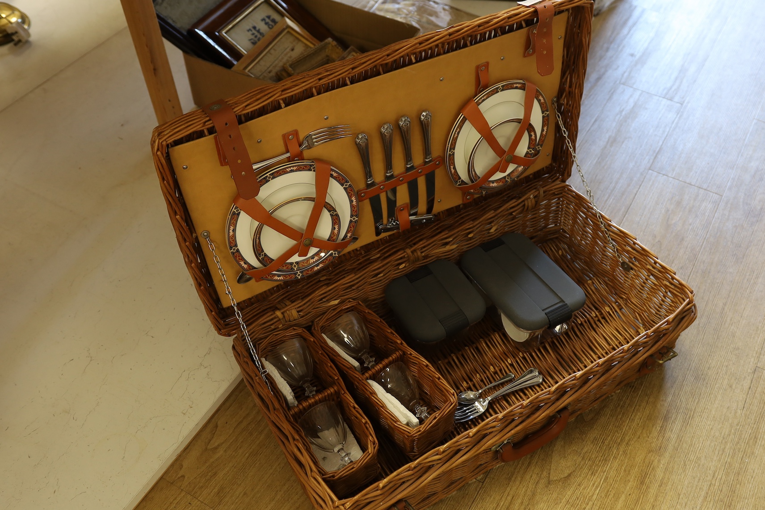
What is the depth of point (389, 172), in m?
1.070
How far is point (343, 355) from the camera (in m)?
1.104
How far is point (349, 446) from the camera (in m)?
1.032
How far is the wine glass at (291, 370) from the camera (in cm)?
111.4
